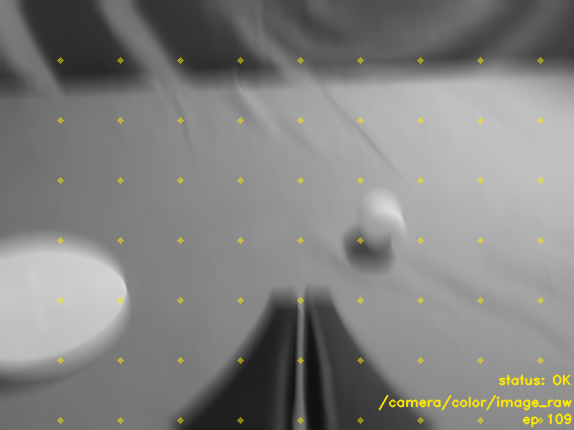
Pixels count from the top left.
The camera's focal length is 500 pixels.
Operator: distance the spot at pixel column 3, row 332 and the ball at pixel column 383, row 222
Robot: Looks like 28.6 cm.
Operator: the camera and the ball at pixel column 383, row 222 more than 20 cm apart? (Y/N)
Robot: Y
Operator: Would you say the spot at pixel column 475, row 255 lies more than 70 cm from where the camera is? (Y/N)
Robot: N
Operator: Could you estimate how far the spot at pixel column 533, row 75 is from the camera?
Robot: 85.6 cm.
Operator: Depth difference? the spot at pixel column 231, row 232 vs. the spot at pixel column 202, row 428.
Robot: 37.6 cm.
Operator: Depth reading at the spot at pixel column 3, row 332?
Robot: 33.0 cm, roughly.
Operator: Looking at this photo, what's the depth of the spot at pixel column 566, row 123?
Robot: Roughly 69.7 cm from the viewpoint.
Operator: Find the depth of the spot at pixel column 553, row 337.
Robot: I'd estimate 37.3 cm.
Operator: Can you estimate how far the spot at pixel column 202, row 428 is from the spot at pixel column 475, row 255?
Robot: Close to 41.6 cm.
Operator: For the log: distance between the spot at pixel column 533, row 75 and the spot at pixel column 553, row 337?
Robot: Best guess: 63.0 cm.
